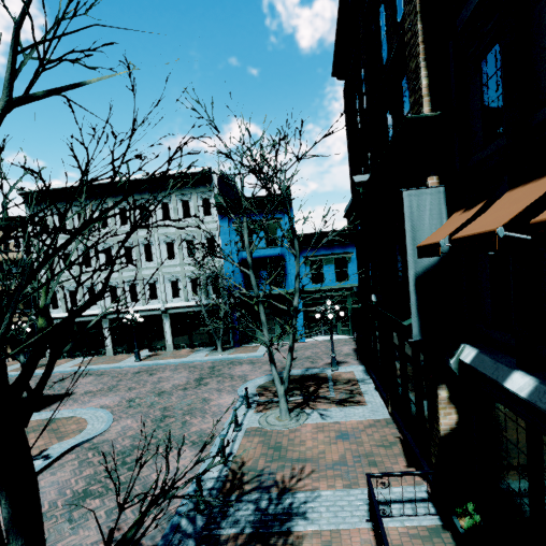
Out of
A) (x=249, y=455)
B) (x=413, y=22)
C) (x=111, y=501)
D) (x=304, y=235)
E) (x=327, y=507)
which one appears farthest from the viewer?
(x=304, y=235)

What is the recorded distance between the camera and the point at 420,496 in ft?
24.3

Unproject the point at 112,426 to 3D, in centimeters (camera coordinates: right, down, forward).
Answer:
(-651, 627, 1392)

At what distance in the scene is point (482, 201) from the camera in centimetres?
512

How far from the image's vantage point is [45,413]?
1591 centimetres

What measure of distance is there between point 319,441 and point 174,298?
19510 mm

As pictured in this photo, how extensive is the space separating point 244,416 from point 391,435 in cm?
557

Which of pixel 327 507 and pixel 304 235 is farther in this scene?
pixel 304 235

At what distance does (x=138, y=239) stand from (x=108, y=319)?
6881 mm

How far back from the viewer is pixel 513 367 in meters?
4.76

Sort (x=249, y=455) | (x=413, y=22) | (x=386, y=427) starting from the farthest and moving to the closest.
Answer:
1. (x=386, y=427)
2. (x=249, y=455)
3. (x=413, y=22)

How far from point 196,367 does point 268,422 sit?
35.7ft

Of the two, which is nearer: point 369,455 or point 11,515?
point 11,515

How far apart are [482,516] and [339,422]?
5783mm

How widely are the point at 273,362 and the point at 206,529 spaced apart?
5.91 metres

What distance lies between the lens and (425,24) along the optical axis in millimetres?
6657

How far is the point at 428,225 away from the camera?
645 cm

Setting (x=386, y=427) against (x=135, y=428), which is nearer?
(x=386, y=427)

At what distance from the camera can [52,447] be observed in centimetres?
1224

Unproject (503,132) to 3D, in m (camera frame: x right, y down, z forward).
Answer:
(3.47, -2.09, 5.15)

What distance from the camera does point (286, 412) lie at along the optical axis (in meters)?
12.3

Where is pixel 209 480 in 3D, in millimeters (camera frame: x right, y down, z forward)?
(-1727, 5657, 9033)

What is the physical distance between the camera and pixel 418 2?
6668mm
